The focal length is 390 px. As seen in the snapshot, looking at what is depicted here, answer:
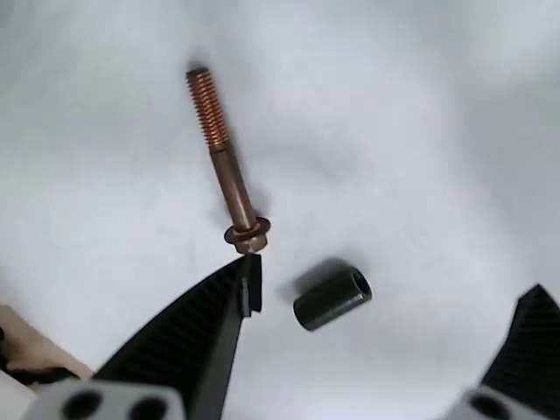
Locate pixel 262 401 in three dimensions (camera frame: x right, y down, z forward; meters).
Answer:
(-0.011, 0.113, 0.234)

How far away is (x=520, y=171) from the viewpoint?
153 mm

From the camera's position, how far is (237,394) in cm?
23.3

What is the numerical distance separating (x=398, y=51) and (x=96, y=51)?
108 mm

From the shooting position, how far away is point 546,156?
0.488ft

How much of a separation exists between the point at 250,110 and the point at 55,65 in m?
0.07

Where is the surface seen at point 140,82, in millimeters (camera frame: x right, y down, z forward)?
(-53, -48, 150)

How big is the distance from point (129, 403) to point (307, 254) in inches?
4.67

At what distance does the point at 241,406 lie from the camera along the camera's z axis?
23.8 centimetres

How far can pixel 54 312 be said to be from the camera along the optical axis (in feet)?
0.70

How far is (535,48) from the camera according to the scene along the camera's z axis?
130 millimetres

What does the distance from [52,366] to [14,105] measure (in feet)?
0.52

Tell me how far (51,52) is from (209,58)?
60mm

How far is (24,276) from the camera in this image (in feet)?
0.67

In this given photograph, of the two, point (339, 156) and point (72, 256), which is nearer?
point (339, 156)

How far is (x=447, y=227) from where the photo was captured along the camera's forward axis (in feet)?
0.55

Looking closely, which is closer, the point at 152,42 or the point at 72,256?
the point at 152,42

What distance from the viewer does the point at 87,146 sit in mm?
165

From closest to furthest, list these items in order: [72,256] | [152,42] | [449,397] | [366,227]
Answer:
[152,42] → [366,227] → [72,256] → [449,397]

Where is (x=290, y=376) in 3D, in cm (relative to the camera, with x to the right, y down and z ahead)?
(0.5, 9.4, 22.2)

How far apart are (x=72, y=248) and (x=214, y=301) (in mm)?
119

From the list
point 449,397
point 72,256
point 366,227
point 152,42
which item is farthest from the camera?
point 449,397

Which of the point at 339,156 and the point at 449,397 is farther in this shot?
the point at 449,397
